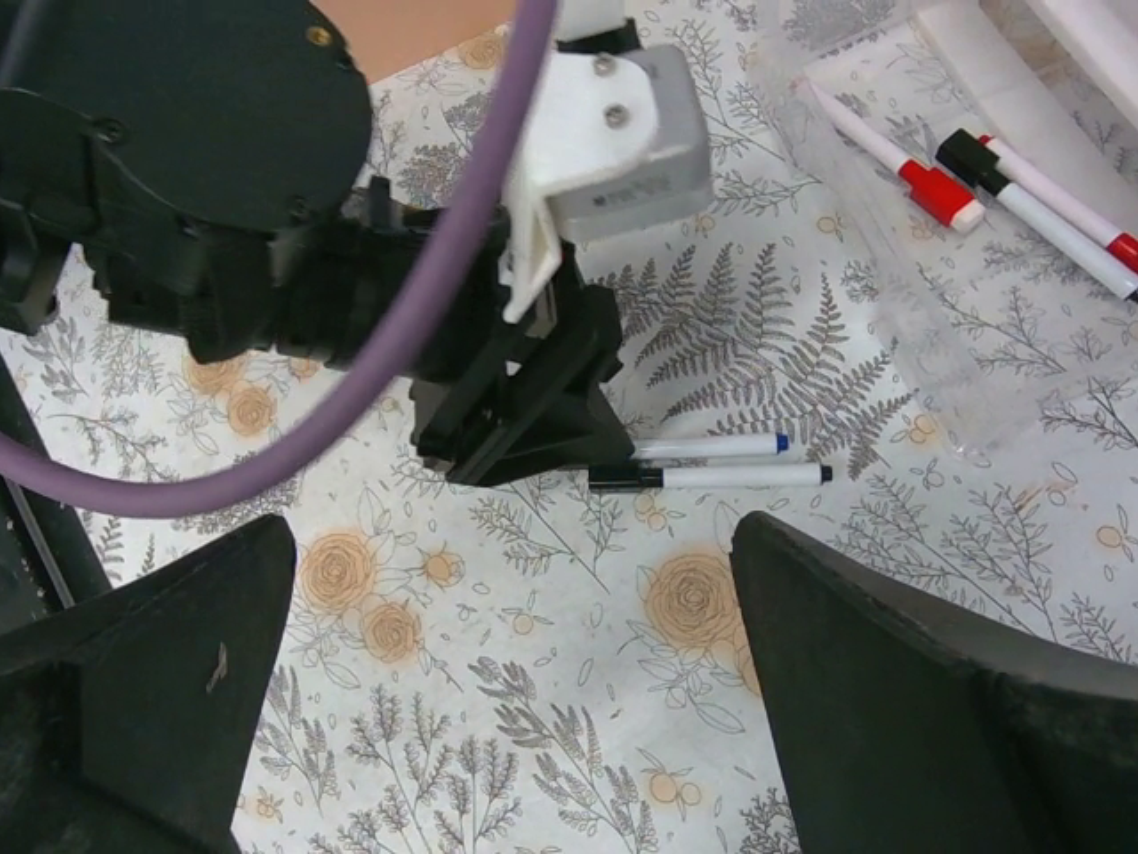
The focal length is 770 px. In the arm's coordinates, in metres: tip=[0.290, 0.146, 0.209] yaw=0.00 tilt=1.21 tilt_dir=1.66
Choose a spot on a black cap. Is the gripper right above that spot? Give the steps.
Black cap: at (966, 159)
Where the gripper would land: (635, 621)
Offset right in the picture ≈ 0.160 m
Offset up in the picture ≈ 0.191 m
Picture right, in the arm's axes = (cos(yaw), sin(yaw)) = (cos(0.00), sin(0.00)) = (1.000, 0.000)
Picture up, in the arm's axes = (-sin(yaw), cos(yaw)) = (0.000, 1.000)
Move = offset right · picture right + offset up · picture up = 0.160 · (1.000, 0.000) + 0.191 · (0.000, 1.000) = (0.160, 0.191) m
New position = tip + move = (0.290, 0.146) + (0.160, 0.191) = (0.450, 0.337) m
Length of the move = √(0.160² + 0.191²) = 0.249 m
Lined up (within 0.02 m)? 0.249 ≥ 0.02, so no
